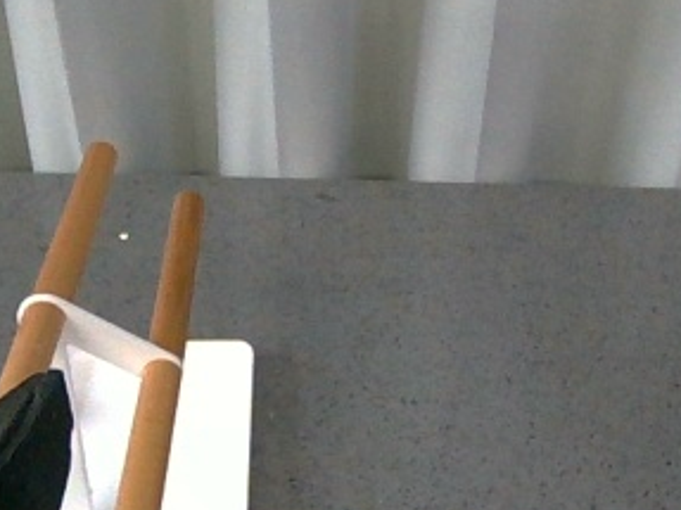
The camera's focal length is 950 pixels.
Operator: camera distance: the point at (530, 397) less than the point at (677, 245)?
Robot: yep
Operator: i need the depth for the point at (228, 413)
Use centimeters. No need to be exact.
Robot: 49
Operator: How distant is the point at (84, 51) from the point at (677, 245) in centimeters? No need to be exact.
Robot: 42
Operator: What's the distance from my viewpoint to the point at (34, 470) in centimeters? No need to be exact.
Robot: 9
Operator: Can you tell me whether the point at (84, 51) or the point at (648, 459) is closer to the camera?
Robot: point at (648, 459)
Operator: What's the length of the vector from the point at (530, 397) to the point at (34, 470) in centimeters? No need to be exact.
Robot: 44
